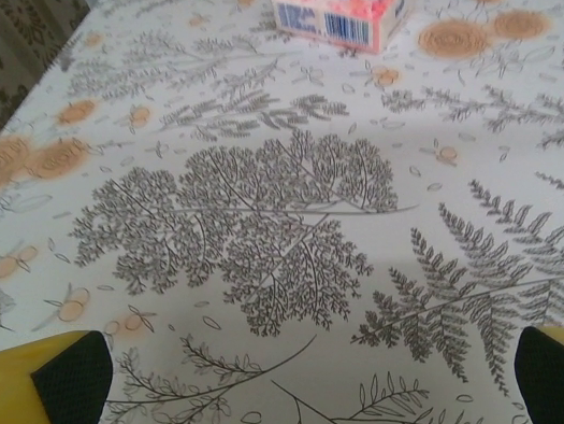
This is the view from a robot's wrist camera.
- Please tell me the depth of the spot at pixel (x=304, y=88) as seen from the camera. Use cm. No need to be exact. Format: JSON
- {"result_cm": 24}
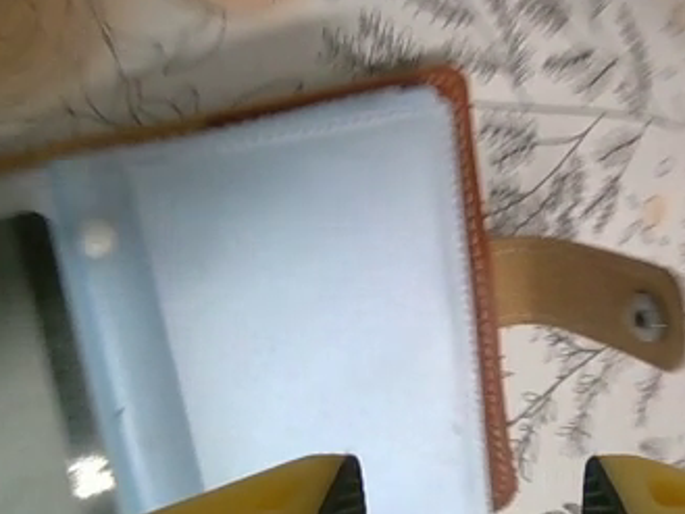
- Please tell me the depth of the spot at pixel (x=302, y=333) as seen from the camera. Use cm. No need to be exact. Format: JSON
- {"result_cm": 15}
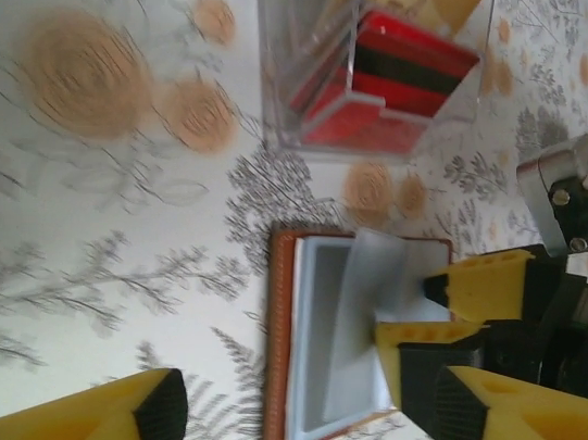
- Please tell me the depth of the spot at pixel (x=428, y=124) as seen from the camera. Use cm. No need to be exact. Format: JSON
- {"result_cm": 22}
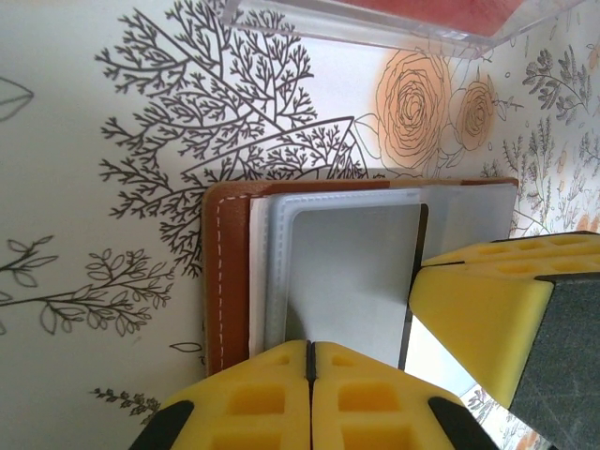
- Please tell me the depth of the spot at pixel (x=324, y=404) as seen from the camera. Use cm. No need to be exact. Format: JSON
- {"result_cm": 6}
